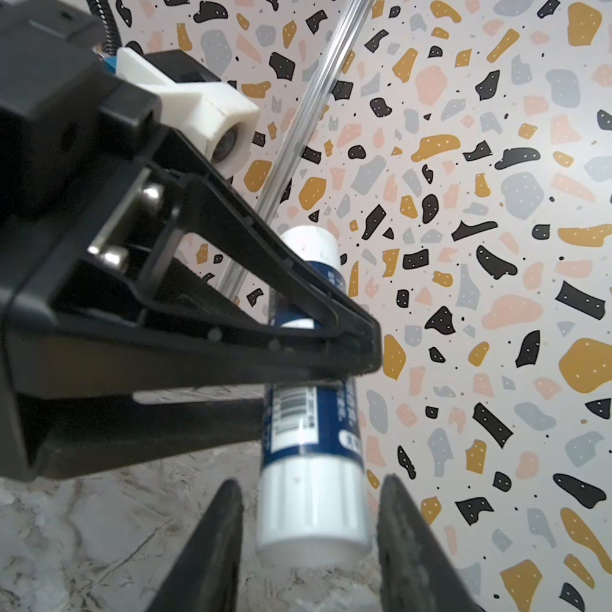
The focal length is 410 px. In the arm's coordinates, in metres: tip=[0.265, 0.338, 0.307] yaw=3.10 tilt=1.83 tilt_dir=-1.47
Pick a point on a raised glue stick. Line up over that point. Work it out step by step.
Raised glue stick: pixel (309, 427)
Going straight down, the gripper lands at: (306, 498)
Gap right in the picture ≈ -0.006 m
Gap up in the picture ≈ 0.004 m
Picture right, in the arm's axes = (cos(yaw), sin(yaw)) = (cos(3.10), sin(3.10)) = (-0.999, 0.042)
Picture up, in the arm's axes = (-sin(yaw), cos(yaw)) = (-0.042, -0.999)
Move = gap right * picture right + gap up * picture up = -0.006 * (-0.999, 0.042) + 0.004 * (-0.042, -0.999) = (0.006, -0.004) m
Target = tip + move = (0.265, 0.338) + (0.006, -0.004) = (0.271, 0.334) m
Distance to move = sqrt(0.006^2 + (-0.004)^2) = 0.007 m
Already lined up (within 0.02 m)? 0.007 < 0.02, so yes
